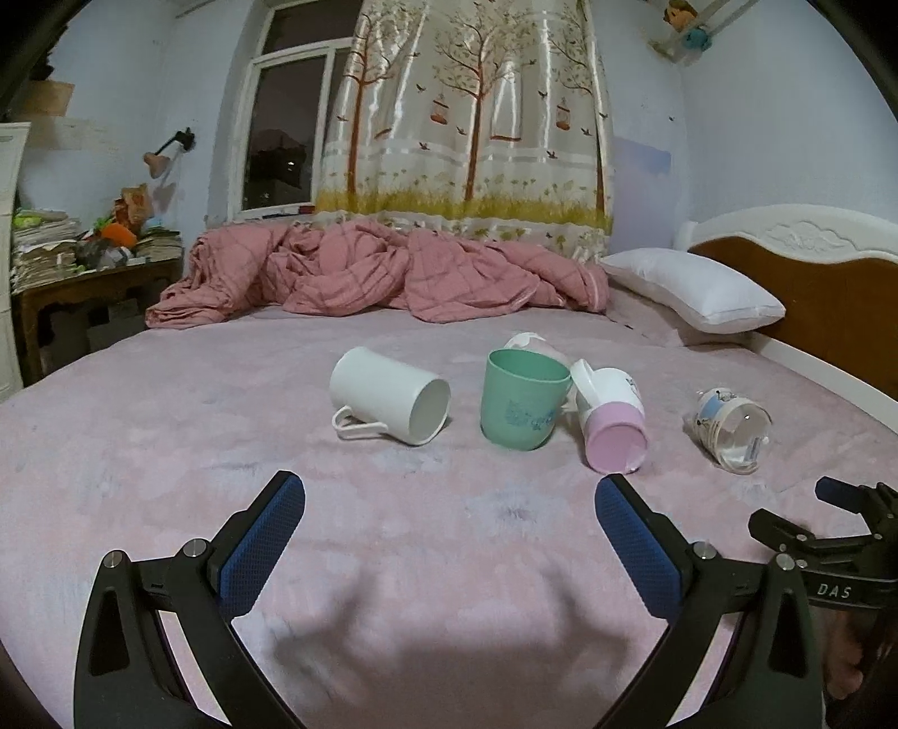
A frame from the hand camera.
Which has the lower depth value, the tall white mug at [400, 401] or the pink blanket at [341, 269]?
The tall white mug
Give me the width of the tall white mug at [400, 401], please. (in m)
Approximately 0.076 meters
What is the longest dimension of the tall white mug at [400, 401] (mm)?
Approximately 130 millimeters
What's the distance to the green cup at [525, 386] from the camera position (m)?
Approximately 0.319 meters
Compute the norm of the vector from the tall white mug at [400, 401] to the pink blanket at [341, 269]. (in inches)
Approximately 30.5 inches
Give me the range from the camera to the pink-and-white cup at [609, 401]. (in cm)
Approximately 30.7 centimeters
